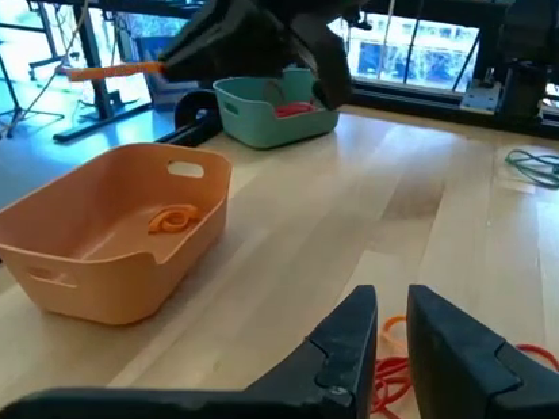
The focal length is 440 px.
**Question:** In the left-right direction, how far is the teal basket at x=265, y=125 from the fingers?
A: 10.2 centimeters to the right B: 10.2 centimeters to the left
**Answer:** B: 10.2 centimeters to the left

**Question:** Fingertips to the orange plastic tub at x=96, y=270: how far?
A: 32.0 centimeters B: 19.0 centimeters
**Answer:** B: 19.0 centimeters

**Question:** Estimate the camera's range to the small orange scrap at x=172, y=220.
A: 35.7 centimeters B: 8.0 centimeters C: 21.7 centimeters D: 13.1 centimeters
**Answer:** A: 35.7 centimeters

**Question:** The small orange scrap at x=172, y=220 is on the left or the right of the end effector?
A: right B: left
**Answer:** B: left

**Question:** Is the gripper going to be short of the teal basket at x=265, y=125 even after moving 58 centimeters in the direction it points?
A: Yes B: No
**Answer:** B: No

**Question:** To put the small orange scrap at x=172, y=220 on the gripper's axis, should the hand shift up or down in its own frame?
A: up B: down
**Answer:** B: down

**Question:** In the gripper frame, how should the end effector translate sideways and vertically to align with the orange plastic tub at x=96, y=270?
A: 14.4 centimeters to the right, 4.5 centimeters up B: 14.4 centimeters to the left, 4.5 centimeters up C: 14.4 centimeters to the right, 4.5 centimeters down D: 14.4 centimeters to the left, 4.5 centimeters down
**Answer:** D: 14.4 centimeters to the left, 4.5 centimeters down

